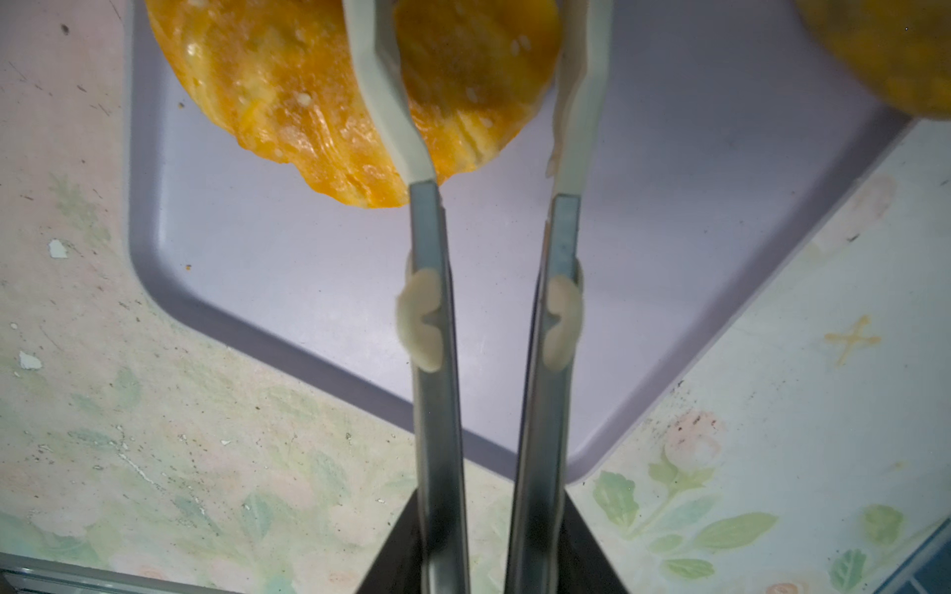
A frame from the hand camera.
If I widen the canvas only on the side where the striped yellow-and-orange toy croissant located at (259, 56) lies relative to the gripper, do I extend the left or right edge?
left

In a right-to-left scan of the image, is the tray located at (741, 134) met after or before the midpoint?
before

